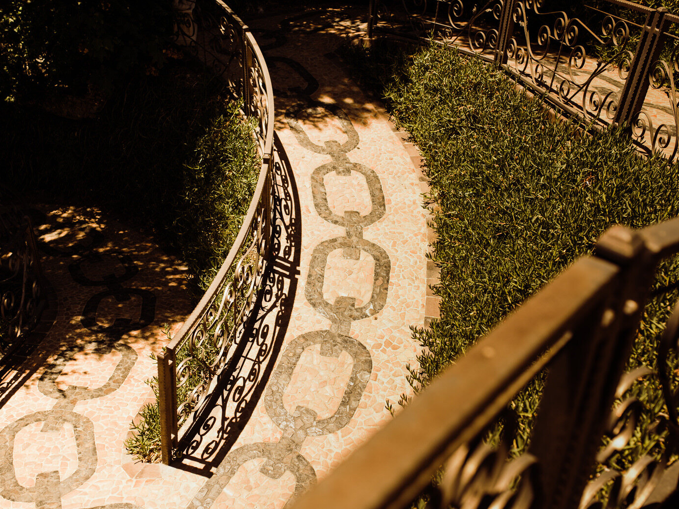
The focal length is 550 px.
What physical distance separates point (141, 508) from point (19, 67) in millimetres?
7357

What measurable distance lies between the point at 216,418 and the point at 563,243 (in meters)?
3.09

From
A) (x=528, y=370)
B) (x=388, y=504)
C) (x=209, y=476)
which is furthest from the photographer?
(x=209, y=476)

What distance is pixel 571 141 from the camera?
18.0ft

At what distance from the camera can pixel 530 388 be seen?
3.28m

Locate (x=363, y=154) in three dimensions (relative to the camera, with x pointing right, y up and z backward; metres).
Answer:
(0.30, 1.26, -6.90)

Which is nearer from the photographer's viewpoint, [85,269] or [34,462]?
[34,462]

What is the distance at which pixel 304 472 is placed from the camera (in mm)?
3960

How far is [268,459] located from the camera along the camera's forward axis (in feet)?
13.3

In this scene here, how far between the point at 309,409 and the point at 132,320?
10.4ft

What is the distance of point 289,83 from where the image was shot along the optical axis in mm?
8307

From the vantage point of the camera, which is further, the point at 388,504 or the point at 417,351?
the point at 417,351

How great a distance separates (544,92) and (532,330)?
250 inches

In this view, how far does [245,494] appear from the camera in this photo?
3.83 m

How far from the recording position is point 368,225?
597 centimetres

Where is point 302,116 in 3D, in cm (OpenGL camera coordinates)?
(-51, 191, -753)

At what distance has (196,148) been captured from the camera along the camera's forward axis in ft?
23.2

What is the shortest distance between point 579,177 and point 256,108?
13.5ft

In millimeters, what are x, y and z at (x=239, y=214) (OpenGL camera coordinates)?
(-1135, 451, -6213)

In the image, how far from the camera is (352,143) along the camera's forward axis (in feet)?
23.3

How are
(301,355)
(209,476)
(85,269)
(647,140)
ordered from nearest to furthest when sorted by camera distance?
(209,476), (301,355), (647,140), (85,269)

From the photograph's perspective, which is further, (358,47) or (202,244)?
(358,47)

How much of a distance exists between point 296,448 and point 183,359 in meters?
1.53
